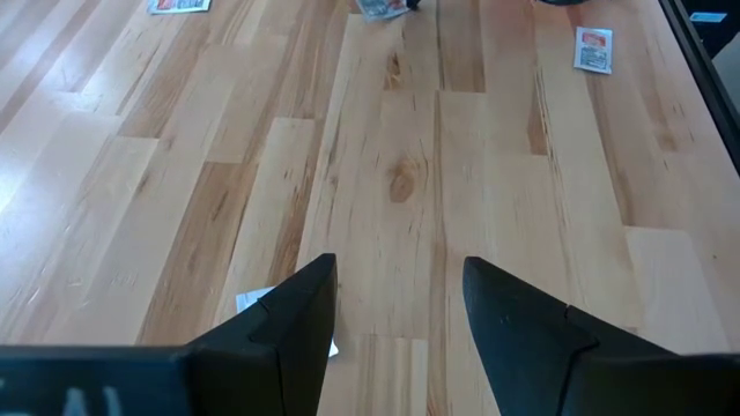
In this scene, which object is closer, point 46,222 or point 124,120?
point 46,222

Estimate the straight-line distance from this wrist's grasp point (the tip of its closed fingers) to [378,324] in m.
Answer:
0.130

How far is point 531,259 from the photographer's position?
0.815 feet

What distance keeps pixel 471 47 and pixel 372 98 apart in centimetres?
11.4

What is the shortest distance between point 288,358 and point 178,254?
8.89 inches

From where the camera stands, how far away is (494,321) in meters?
0.086

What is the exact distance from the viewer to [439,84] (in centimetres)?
32.9

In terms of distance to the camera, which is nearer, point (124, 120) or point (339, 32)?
point (124, 120)

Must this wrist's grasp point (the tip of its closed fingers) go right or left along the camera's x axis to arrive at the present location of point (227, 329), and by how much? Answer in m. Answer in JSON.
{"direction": "left", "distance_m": 0.035}

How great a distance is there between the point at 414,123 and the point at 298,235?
0.435 feet

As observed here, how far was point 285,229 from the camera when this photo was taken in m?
0.262

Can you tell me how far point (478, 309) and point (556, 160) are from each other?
234 millimetres

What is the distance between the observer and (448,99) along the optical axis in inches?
12.61

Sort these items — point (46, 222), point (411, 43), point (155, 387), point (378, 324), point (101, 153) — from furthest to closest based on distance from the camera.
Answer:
point (411, 43) → point (101, 153) → point (46, 222) → point (378, 324) → point (155, 387)

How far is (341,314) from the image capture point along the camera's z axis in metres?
0.232

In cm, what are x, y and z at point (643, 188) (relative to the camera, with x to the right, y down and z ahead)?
(20.0, -1.6, 27.4)

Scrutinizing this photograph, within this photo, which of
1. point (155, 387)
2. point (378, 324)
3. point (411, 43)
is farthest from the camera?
point (411, 43)

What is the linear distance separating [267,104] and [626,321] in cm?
30.7

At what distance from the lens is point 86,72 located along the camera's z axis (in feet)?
1.124

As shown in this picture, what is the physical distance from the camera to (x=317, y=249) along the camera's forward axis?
0.254 m

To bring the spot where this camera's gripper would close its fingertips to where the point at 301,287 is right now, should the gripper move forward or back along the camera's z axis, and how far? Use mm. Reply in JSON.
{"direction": "back", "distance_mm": 27}

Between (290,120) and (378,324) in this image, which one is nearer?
(378,324)

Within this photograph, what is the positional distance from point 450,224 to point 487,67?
168 millimetres

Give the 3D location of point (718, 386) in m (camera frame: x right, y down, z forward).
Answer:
(0.035, 0.018, 0.038)

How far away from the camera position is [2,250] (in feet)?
0.837

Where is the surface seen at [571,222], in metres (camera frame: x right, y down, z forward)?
(0.140, 0.008, 0.262)

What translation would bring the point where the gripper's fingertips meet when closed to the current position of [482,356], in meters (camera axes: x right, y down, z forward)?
(0.017, 0.017, -0.016)
